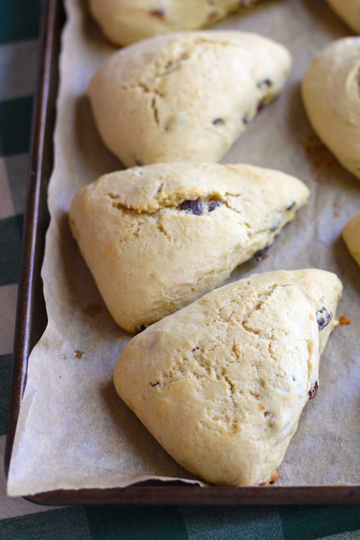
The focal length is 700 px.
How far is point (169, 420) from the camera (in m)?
0.25
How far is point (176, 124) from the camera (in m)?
0.32
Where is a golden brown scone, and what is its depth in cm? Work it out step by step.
Pixel: (176, 231)
Edges: (87, 263), (304, 185)
Size in pixels = sqrt((304 - 87)^2 + (263 - 185)^2) = 231 px
Physical size ≈ 9.5 cm
Distance from the camera = focal length * physical size / size in pixels = 700 * 9.5 / 231 = 28.8 cm
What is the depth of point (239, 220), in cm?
29.4
